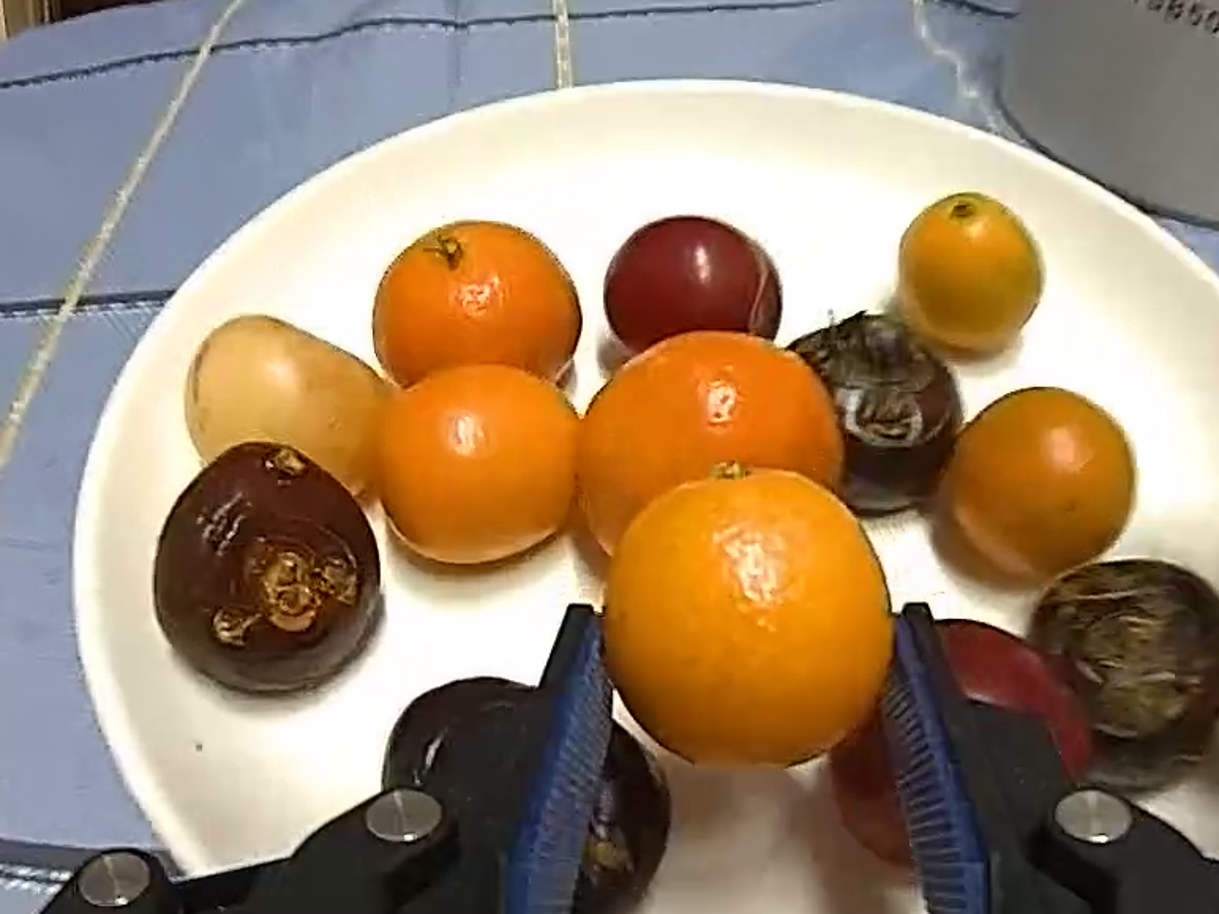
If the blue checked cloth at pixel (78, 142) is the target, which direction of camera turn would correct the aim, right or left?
left
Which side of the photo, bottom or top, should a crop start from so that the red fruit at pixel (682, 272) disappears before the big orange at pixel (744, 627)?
top
